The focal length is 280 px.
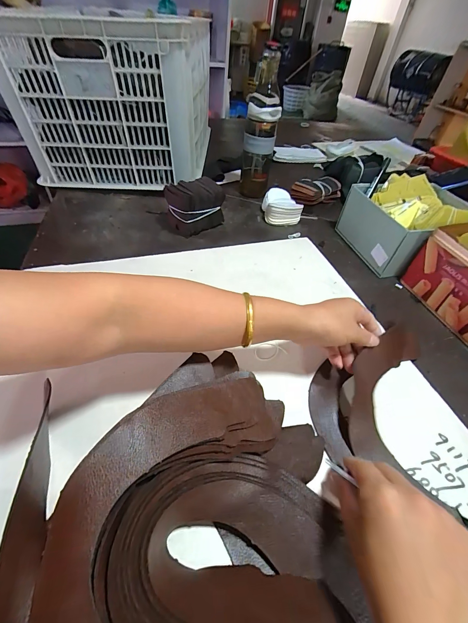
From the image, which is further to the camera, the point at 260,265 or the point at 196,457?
the point at 260,265

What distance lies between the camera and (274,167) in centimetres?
98.5

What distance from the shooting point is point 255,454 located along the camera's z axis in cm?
28.7

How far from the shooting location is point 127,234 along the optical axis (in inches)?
23.65

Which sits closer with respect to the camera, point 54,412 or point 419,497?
point 419,497

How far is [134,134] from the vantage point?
2.089 feet

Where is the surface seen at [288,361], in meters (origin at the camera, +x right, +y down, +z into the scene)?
(0.079, 0.073, 0.400)

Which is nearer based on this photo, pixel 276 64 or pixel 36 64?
pixel 36 64

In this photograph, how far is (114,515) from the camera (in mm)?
207

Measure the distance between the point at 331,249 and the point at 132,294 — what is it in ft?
1.685

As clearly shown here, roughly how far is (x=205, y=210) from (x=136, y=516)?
20.76 inches

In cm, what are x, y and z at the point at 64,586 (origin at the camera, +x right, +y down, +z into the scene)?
(-11.6, 18.8, 19.0)

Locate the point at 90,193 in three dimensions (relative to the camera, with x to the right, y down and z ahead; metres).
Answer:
(-0.371, -0.305, 0.717)

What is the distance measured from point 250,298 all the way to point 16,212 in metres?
2.215

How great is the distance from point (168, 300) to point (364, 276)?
0.461 m

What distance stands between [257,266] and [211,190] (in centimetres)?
20.0

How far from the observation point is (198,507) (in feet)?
0.820

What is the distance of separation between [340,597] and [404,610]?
80mm

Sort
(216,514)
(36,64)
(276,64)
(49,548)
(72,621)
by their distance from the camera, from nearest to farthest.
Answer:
(72,621) < (49,548) < (216,514) < (36,64) < (276,64)

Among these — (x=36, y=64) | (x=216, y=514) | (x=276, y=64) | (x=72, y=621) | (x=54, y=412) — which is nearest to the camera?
(x=72, y=621)

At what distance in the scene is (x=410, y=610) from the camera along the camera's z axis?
0.563 ft

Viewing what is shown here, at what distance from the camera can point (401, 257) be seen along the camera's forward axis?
555 millimetres

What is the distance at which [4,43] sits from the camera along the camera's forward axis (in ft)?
1.722
